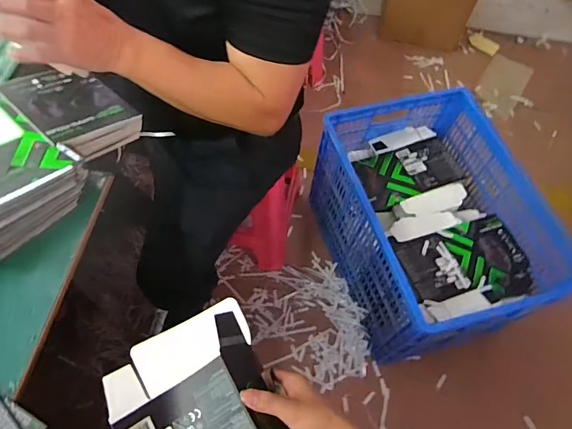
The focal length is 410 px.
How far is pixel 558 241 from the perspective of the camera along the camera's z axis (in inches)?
45.19

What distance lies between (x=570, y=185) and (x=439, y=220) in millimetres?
1042

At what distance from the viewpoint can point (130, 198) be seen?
4.219 ft

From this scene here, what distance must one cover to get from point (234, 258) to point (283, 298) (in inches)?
8.66

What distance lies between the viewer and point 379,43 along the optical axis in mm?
2201

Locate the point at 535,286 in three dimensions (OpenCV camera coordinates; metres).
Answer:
(0.699, 0.205, 1.205)

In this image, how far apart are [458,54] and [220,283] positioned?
1.603 m

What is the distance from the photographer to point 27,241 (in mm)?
577

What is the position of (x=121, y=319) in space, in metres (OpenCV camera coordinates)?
(-0.531, 0.340, 1.292)

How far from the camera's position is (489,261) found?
117.4 centimetres

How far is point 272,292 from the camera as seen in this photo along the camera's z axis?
4.504ft

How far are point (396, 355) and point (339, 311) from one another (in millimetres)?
220

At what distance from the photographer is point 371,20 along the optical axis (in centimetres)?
217.7

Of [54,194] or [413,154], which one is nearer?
[54,194]

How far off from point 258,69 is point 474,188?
3.290ft

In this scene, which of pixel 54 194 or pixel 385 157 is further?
pixel 385 157

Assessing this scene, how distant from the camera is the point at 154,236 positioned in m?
0.834

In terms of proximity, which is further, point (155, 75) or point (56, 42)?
point (155, 75)

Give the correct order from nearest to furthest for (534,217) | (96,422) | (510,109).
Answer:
(96,422), (534,217), (510,109)

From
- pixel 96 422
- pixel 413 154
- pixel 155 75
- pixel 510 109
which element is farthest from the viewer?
pixel 510 109

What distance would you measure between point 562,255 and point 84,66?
1199 mm

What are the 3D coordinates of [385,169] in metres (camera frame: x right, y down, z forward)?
(0.313, -0.140, 1.340)

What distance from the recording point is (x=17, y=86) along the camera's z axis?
67.2cm
